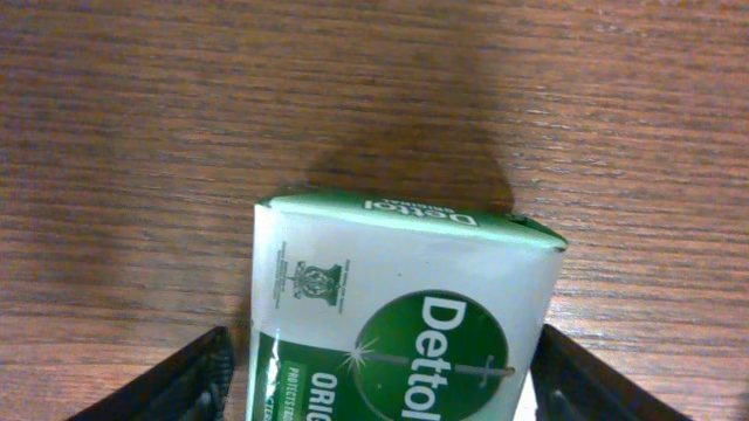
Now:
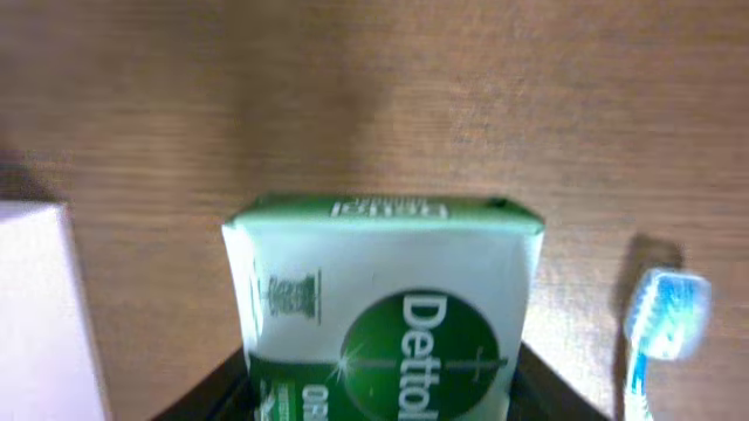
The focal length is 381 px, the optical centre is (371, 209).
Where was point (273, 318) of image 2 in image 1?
moved
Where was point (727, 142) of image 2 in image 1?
out of view
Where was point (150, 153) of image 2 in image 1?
out of view
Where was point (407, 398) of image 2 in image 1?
moved
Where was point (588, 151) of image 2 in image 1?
[696, 230]
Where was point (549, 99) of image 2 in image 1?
[640, 143]
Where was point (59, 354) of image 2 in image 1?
out of view
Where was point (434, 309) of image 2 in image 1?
moved
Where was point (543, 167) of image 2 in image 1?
[622, 254]
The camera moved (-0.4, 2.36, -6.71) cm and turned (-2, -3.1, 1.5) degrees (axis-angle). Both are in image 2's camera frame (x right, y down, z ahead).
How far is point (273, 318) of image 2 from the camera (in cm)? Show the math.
Same point in image 1: it moved, so can't triangulate
Estimated depth ≈ 6.5 cm
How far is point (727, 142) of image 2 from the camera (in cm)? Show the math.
Same point in image 1: out of view, so can't triangulate
Estimated depth ≈ 15.2 cm
